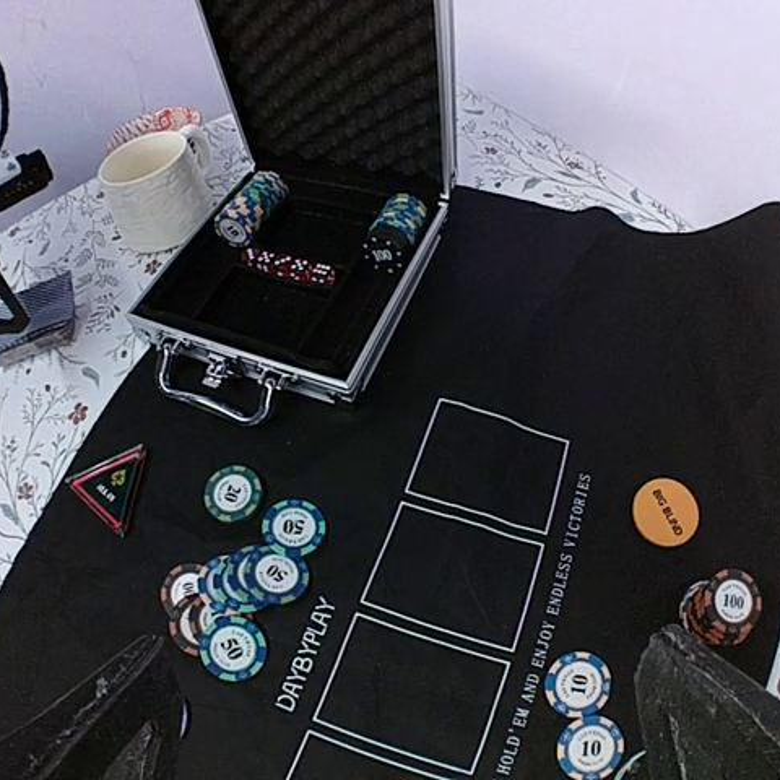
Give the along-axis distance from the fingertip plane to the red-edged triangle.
9.0 inches
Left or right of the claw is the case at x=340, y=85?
Left
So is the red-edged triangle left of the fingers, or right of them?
Left
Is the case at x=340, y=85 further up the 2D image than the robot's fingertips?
Yes
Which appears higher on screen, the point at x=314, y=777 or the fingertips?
The fingertips
